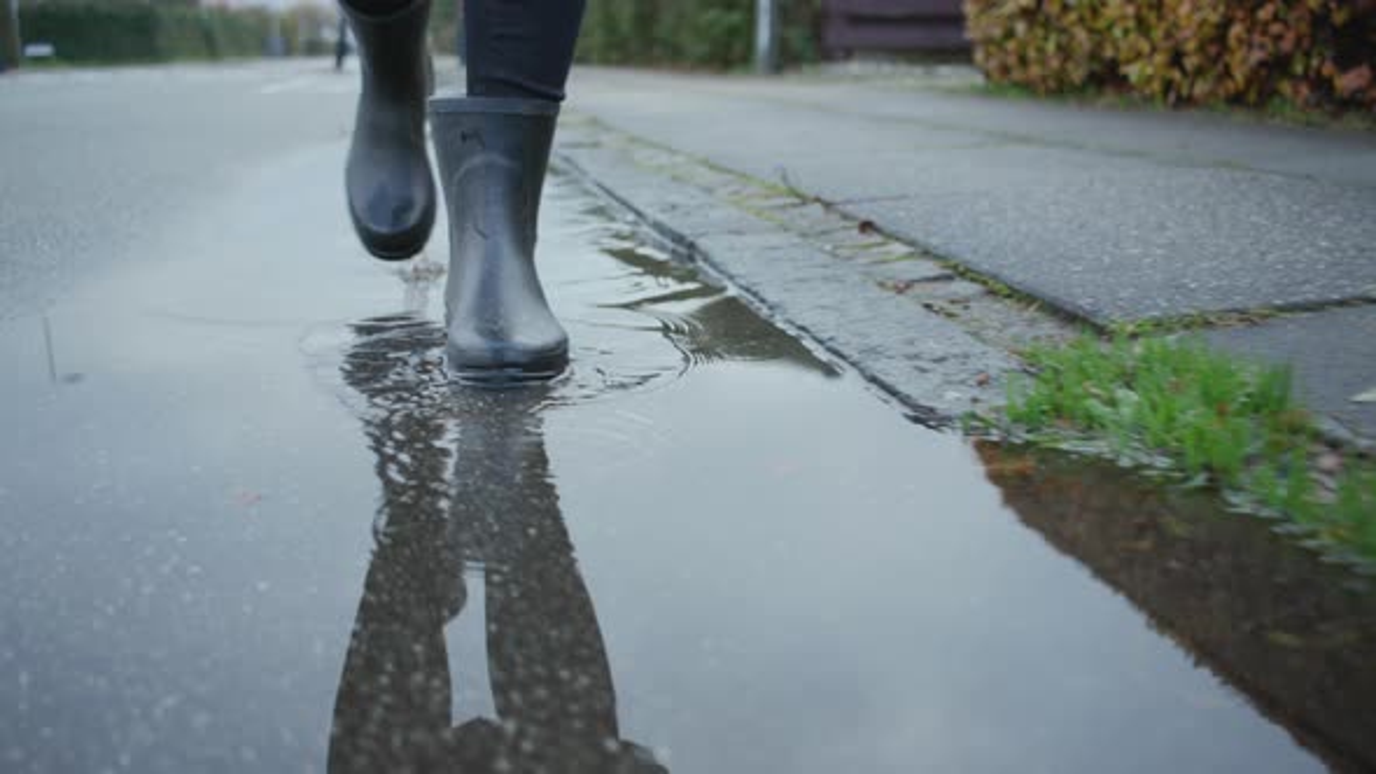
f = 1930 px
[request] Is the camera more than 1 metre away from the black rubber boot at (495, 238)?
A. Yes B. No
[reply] A
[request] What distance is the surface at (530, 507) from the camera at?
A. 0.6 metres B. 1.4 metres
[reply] B
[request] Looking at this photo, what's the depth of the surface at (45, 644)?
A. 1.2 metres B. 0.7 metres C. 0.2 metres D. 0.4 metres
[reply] A
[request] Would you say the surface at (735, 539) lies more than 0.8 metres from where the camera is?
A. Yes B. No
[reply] A
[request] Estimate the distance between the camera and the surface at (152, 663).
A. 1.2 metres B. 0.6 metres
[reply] A
